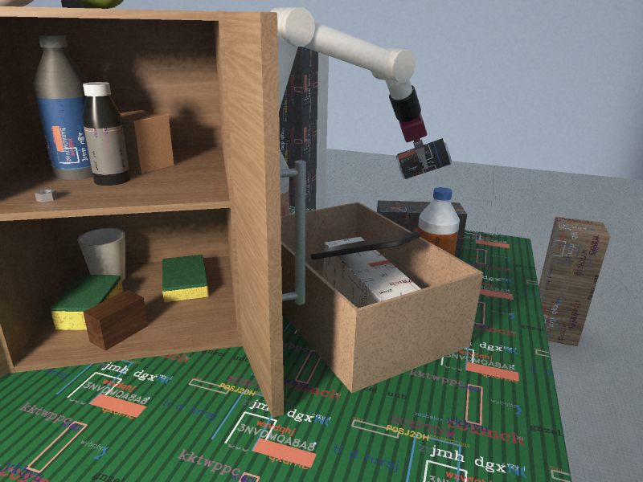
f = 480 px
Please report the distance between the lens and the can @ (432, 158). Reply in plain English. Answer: The can @ (432, 158) sits about 1152 mm away.
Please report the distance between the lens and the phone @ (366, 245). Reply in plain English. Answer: The phone @ (366, 245) sits about 668 mm away.
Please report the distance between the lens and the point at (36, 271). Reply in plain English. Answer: The point at (36, 271) sits about 719 mm away.
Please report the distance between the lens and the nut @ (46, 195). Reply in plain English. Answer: The nut @ (46, 195) sits about 571 mm away.
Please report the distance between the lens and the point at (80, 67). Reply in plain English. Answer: The point at (80, 67) sits about 733 mm away.
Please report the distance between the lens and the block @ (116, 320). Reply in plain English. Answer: The block @ (116, 320) sits about 655 mm away.
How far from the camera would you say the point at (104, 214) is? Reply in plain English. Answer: Somewhere near 564 mm.
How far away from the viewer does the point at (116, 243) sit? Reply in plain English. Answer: Close to 778 mm.
